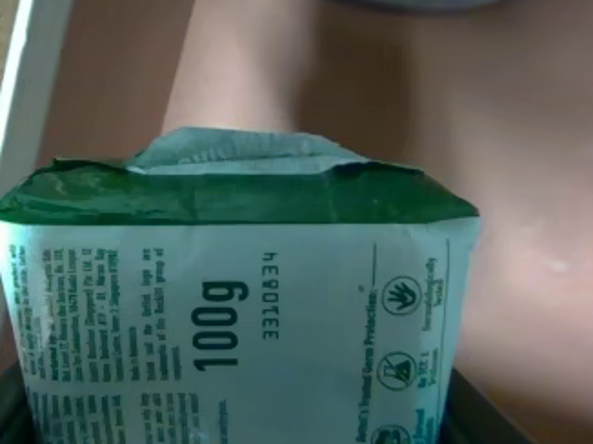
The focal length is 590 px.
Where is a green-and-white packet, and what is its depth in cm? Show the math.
Pixel: (233, 266)
Opposite edges: (11, 314), (459, 314)
Apparent size = 459 - 11 = 448 px
Actual size ≈ 5.1 cm
Distance from the camera = focal length * actual size / apparent size = 590 * 5.1 / 448 = 6.7 cm
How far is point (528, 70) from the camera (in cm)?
16.8
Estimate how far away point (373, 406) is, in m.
0.07
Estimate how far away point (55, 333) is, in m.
0.07
